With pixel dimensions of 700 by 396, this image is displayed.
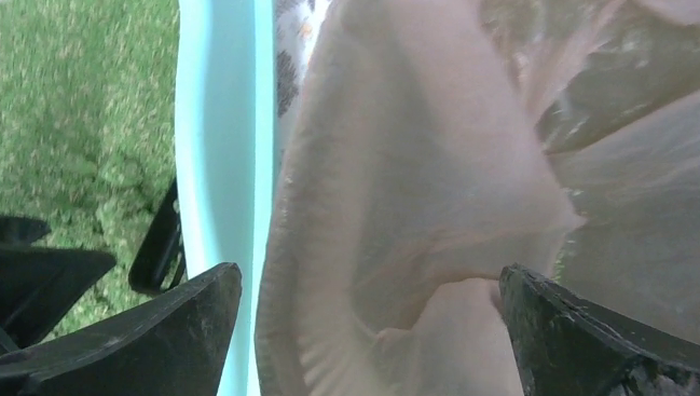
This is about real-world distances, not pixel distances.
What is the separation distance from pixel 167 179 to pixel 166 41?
0.132 m

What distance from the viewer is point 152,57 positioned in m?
0.451

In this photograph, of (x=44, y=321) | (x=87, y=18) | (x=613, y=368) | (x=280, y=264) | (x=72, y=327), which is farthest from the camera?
(x=87, y=18)

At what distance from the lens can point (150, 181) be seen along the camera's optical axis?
0.439 meters

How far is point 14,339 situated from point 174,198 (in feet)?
0.587

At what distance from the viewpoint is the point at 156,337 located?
0.311 feet

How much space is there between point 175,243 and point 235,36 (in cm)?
19.5

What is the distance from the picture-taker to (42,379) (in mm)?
63

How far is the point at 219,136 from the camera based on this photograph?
0.303 m

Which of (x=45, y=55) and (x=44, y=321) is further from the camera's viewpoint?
(x=45, y=55)

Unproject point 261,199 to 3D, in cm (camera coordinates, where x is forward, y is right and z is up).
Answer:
(34.0, -6.3, -0.1)

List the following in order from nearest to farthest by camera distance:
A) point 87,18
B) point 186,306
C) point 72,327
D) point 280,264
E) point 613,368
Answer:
1. point 613,368
2. point 186,306
3. point 280,264
4. point 72,327
5. point 87,18

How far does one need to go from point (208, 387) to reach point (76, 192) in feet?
1.295

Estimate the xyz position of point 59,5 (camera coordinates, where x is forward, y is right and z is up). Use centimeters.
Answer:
(45.2, -27.0, 17.9)

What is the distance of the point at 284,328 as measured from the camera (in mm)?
137

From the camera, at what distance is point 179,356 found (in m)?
0.105

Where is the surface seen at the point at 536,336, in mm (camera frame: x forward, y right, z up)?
(115, 48, -35)

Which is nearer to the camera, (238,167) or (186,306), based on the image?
(186,306)

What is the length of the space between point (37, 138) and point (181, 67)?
259 mm

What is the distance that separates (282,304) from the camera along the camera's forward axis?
5.40 inches

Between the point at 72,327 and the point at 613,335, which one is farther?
the point at 72,327

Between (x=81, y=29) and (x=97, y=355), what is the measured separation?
46.6 centimetres

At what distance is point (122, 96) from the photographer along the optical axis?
0.447 meters
